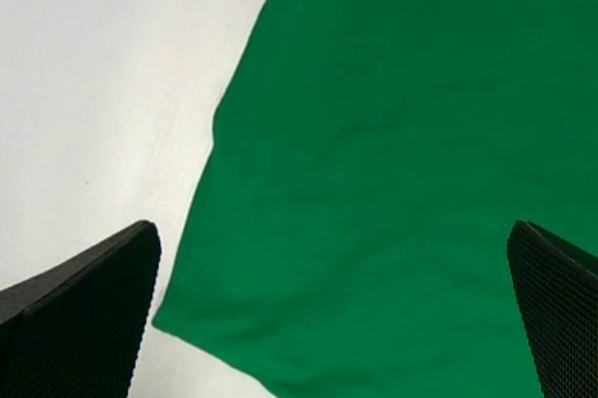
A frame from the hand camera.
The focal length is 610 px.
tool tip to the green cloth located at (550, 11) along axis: 19 cm.
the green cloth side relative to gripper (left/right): Right.
